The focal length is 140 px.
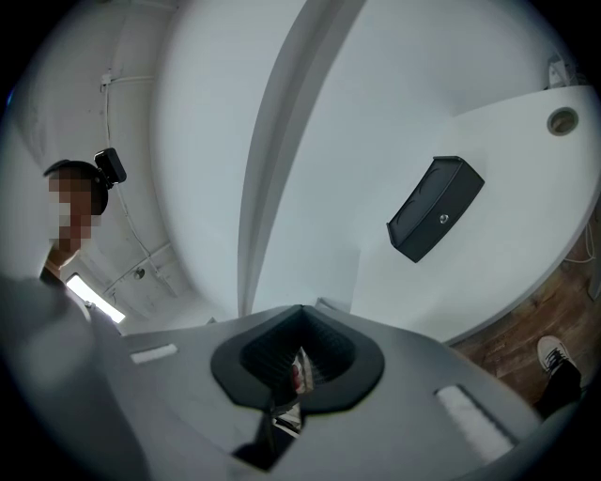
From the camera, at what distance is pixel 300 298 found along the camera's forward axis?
3.931ft

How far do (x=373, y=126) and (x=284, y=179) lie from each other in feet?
1.57

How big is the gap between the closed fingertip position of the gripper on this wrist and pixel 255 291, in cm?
154.4

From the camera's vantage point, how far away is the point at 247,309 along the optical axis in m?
1.93

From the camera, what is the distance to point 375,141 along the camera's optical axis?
1.536 ft

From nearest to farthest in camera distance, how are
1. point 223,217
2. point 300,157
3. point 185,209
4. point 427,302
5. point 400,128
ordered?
point 427,302
point 400,128
point 300,157
point 223,217
point 185,209

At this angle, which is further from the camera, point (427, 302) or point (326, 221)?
point (326, 221)

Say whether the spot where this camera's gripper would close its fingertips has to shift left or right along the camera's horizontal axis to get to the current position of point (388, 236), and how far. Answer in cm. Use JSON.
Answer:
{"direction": "right", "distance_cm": 35.5}

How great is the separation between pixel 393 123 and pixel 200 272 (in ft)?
7.33

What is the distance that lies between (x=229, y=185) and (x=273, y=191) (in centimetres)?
23.8

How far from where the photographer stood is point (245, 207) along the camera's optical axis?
2.439 ft

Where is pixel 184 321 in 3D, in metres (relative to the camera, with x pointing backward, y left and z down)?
(-2.090, 2.332, 1.664)

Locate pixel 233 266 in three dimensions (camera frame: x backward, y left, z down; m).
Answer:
(-1.069, 0.555, 0.229)

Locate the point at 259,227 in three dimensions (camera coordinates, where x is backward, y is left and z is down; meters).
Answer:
(-0.945, 0.290, -0.069)

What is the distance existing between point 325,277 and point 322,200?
0.53 metres

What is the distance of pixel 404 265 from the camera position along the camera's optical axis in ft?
1.10

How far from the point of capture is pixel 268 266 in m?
1.13

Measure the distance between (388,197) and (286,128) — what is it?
56.1cm

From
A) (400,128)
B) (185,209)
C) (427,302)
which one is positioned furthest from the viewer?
(185,209)

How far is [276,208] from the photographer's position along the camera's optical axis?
2.665ft

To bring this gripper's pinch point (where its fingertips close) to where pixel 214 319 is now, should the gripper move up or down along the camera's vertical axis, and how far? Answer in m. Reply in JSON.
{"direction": "down", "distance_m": 1.562}

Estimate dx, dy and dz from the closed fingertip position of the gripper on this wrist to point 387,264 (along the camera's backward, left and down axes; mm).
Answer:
(-316, -287, 34)

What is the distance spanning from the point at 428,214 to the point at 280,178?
0.66m

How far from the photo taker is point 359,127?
0.46 m

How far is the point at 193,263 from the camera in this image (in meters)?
1.53

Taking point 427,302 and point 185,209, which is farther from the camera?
point 185,209
